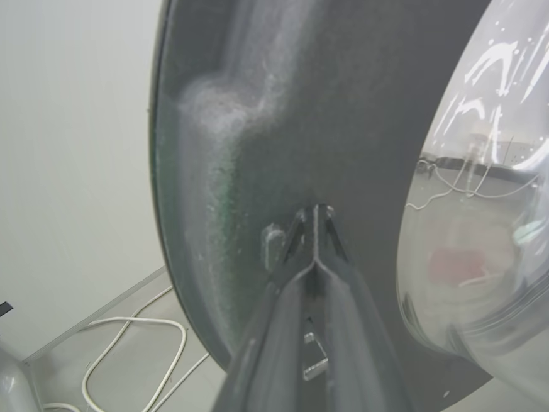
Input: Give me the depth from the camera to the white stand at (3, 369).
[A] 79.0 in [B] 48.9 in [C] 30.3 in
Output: C
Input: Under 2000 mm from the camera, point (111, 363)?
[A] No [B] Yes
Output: B
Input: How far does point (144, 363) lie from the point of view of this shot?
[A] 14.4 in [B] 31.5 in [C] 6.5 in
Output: B
